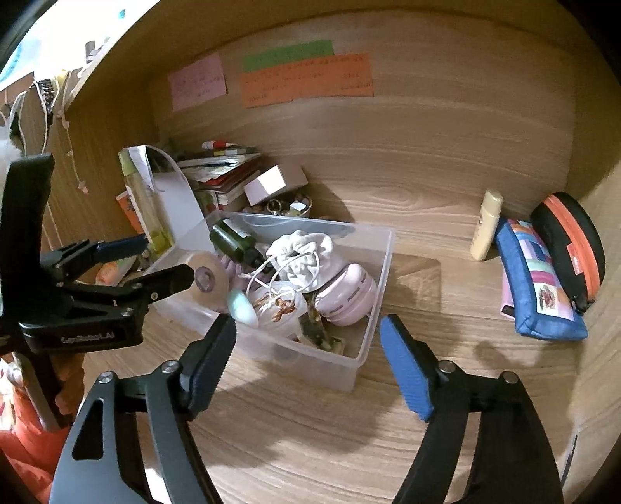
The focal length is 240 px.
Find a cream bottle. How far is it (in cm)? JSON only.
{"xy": [484, 225], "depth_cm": 24.6}
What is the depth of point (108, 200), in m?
0.328
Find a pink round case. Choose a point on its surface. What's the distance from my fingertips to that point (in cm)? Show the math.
Where the fingertips would meet: pixel (310, 323), depth ~ 12.9 cm
Pink round case: pixel (349, 298), depth ~ 20.5 cm
Forward = object depth - fingertip depth = 20.5 - 12.9 = 7.6 cm
Right of the fingertips ~ 3.4 cm
Down from the fingertips ~ -0.1 cm
Distance = sqrt(forward**2 + right**2 + down**2) = sqrt(7.6**2 + 3.4**2 + (-0.1)**2) = 8.3 cm
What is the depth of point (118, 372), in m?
0.203
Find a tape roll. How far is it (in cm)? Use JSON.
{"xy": [205, 275], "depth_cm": 22.7}
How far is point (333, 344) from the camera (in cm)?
20.9
